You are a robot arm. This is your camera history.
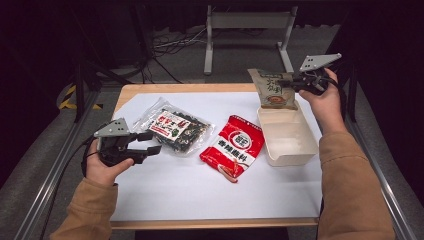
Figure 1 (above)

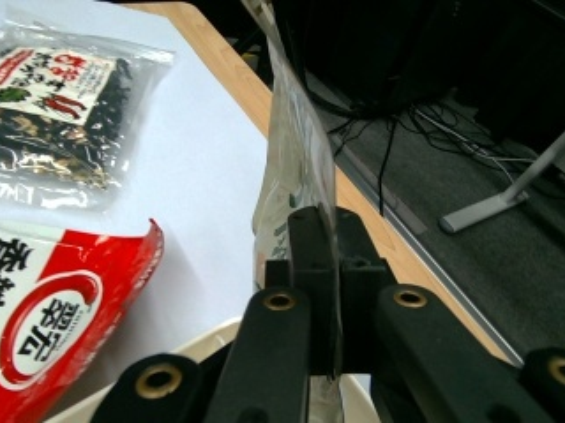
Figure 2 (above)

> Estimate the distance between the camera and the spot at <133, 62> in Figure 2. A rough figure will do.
453 mm
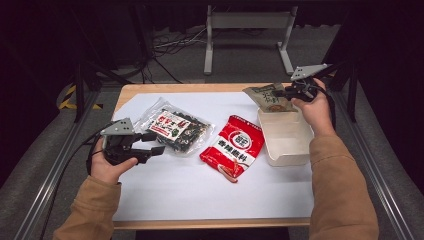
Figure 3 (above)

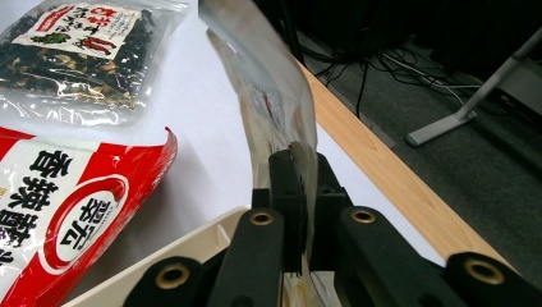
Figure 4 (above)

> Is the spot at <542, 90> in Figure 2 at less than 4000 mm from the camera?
Yes
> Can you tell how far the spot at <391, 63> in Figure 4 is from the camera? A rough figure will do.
1709 mm
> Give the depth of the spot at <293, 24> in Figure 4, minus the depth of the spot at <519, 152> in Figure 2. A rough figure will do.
-369 mm
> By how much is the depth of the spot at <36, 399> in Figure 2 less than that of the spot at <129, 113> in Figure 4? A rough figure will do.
91 mm
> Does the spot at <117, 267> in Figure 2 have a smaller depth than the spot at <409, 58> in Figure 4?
Yes
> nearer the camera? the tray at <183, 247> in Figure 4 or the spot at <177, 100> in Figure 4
The tray at <183, 247> in Figure 4
